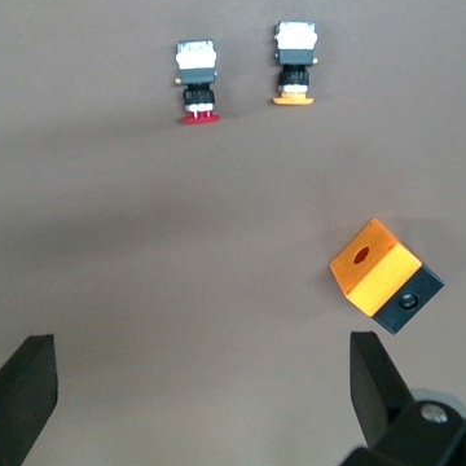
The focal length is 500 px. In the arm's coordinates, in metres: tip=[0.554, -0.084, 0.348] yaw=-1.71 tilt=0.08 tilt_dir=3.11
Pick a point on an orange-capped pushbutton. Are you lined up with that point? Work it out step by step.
Orange-capped pushbutton: at (376, 264)
Going straight down, the gripper lands at: (218, 150)
Offset right in the picture ≈ 0.146 m
Offset up in the picture ≈ -0.098 m
Picture right, in the arm's axes = (cos(yaw), sin(yaw)) = (cos(-1.71), sin(-1.71)) = (-0.139, -0.990)
Picture up, in the arm's axes = (-sin(yaw), cos(yaw)) = (0.990, -0.139)
Move = offset right * picture right + offset up * picture up = 0.146 * (-0.139, -0.990) + (-0.098) * (0.990, -0.139) = (-0.117, -0.131) m
Target = tip + move = (0.554, -0.084) + (-0.117, -0.131) = (0.437, -0.215) m
Distance to move = sqrt((-0.117)^2 + (-0.131)^2) = 0.176 m
Lined up (within 0.02 m)? 0.176 >= 0.02, so no
